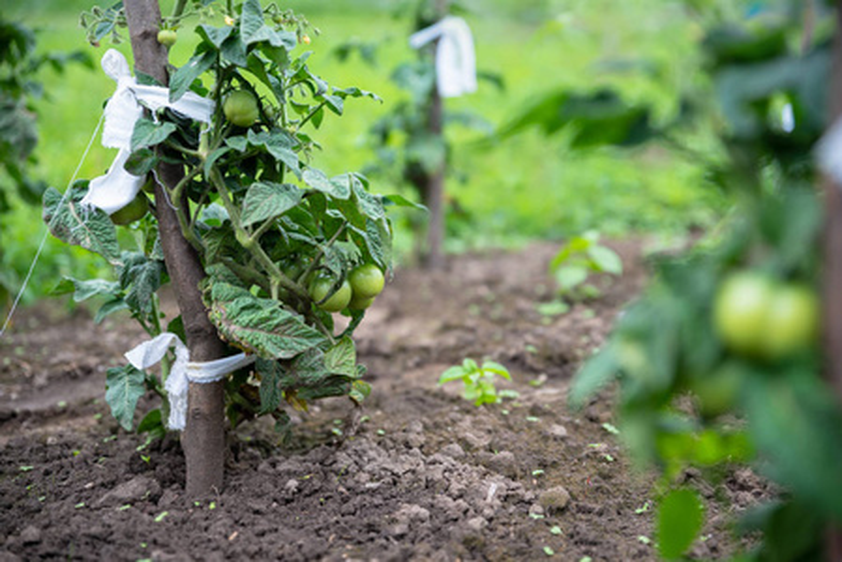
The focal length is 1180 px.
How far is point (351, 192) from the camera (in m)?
1.222
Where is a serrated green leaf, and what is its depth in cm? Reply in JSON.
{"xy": [259, 323], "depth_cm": 121.6}
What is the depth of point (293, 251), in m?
1.306
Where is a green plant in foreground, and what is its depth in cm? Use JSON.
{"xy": [477, 381], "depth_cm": 155.1}
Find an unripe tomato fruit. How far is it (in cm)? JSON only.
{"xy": [766, 315], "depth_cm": 87.0}
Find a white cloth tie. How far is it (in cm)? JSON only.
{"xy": [124, 126], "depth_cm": 123.7}
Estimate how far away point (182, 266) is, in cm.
128.4
